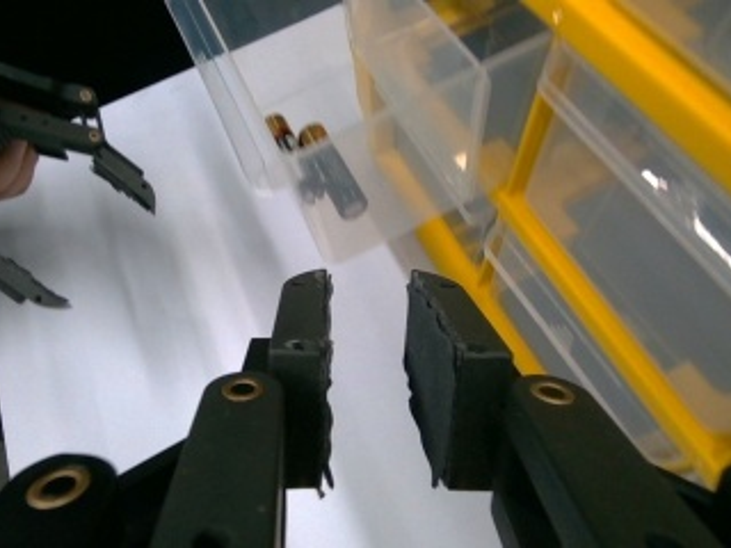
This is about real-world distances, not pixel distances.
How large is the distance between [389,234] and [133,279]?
22.6 cm

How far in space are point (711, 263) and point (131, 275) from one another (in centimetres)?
34.2

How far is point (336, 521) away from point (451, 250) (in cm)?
17.5

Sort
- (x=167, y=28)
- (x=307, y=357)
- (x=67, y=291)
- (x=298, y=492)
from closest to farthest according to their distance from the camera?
1. (x=307, y=357)
2. (x=298, y=492)
3. (x=67, y=291)
4. (x=167, y=28)

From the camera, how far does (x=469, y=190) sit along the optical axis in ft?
0.709

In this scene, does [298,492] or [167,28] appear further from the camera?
[167,28]

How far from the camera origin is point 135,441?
302 millimetres

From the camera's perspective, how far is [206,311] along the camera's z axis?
0.339m

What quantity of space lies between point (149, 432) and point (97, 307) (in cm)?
10.5

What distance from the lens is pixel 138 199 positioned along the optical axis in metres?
0.255

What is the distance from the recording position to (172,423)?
30.6 cm

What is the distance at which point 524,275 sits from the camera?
23.5cm

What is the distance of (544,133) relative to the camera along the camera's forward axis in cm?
18.9

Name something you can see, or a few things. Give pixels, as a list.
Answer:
- open drawer (339,126)

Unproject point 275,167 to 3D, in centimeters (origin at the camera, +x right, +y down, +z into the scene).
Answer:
(-2.8, -3.2, 15.0)

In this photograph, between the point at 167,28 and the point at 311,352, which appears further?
the point at 167,28

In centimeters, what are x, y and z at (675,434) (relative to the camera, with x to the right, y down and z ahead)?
(11.0, 5.8, 18.7)

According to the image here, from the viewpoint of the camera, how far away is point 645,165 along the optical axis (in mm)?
142
